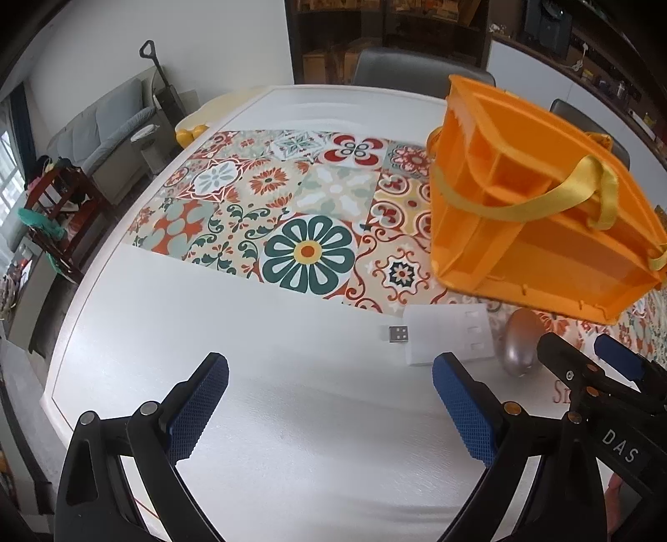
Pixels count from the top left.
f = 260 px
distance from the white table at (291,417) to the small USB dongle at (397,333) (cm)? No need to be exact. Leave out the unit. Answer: 10
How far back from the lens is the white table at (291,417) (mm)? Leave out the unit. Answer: 174
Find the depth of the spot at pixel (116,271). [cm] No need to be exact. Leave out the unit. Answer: 25
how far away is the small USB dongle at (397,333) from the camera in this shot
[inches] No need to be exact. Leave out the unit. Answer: 7
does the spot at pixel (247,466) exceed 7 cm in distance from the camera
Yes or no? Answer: yes
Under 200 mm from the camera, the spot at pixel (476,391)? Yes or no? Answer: yes
